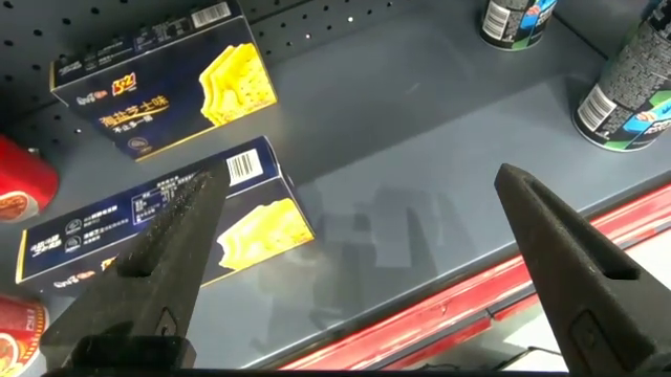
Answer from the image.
Operator: the depth at the spot at pixel x=201, y=71?
Robot: ~12.0 inches
Operator: Need the closer of the spot at pixel x=609, y=336 and the spot at pixel x=611, y=198 to the camera.
Robot: the spot at pixel x=609, y=336
Operator: Depth estimate for the spot at pixel x=112, y=122, please.
Robot: ~12.1 inches
Operator: What's the range from the camera to the spot at pixel x=366, y=127?
Robot: ~13.4 inches
Operator: So how far away from us is the spot at pixel x=485, y=45 in this picture?
Robot: ~14.7 inches
Operator: Estimate how far from the lens the spot at pixel x=509, y=105 is.
Robot: ~13.1 inches
